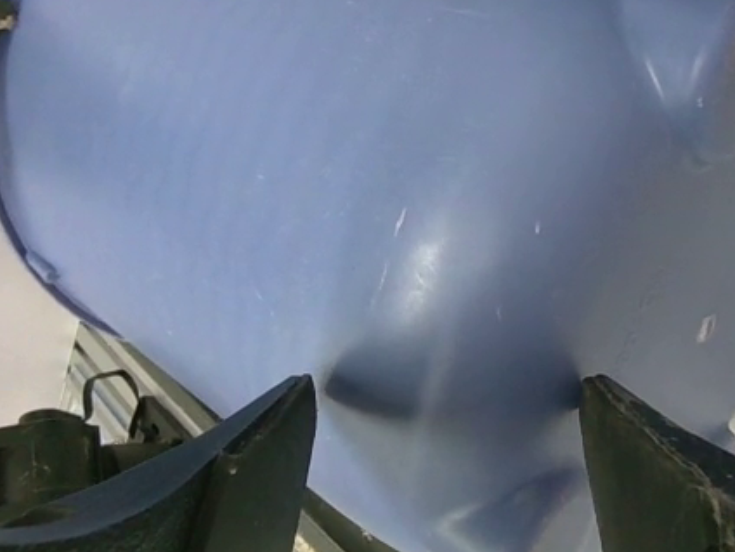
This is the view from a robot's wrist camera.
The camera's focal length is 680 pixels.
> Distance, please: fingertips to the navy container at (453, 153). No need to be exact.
5 cm.
